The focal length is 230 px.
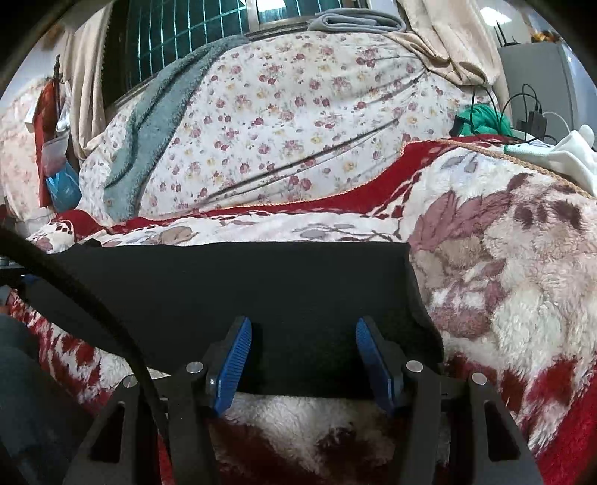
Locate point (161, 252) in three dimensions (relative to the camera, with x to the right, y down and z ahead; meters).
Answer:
(-0.129, -0.011, 0.186)

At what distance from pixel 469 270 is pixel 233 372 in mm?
151

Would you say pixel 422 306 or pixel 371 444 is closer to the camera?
pixel 371 444

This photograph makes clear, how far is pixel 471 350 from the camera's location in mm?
85

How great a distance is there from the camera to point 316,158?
1.457ft

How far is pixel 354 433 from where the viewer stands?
74 mm

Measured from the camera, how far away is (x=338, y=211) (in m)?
0.356

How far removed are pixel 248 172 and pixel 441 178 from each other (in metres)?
0.391

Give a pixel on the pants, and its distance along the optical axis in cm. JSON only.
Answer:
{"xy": [231, 283], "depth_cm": 15.1}

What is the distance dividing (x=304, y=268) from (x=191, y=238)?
181 millimetres

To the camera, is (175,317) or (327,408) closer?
(327,408)

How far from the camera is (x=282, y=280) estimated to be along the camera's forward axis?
0.490 ft

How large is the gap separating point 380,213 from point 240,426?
12.92 inches

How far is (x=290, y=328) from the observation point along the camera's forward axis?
0.121 metres

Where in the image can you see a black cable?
[93, 298]

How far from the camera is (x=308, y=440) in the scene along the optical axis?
0.242 ft

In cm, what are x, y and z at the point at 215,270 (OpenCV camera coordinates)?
(-6.2, 0.4, 16.2)

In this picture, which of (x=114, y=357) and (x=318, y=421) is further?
(x=114, y=357)

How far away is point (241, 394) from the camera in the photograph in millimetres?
92
